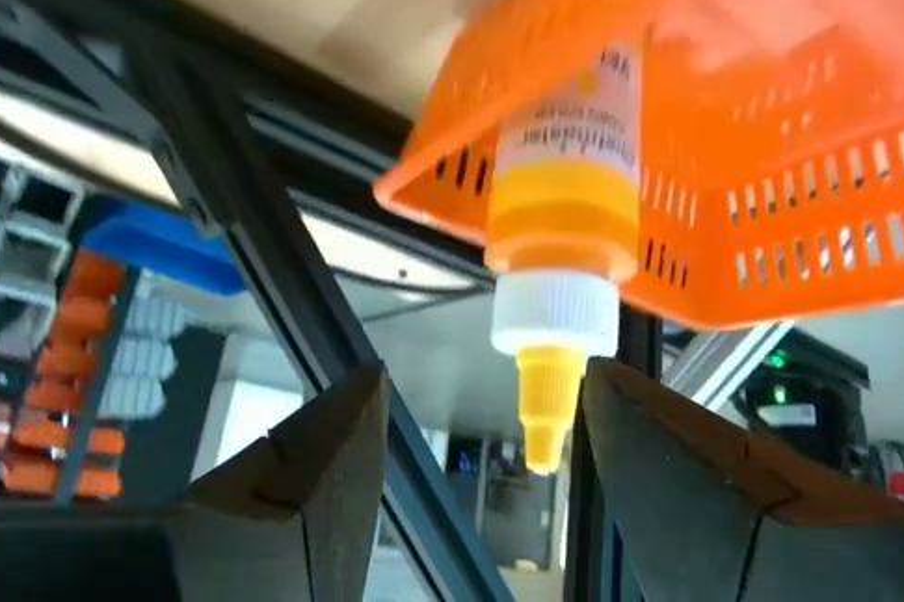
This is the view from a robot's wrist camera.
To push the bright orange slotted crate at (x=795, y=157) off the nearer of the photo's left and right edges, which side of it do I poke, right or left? left
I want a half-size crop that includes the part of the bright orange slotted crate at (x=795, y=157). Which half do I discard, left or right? left
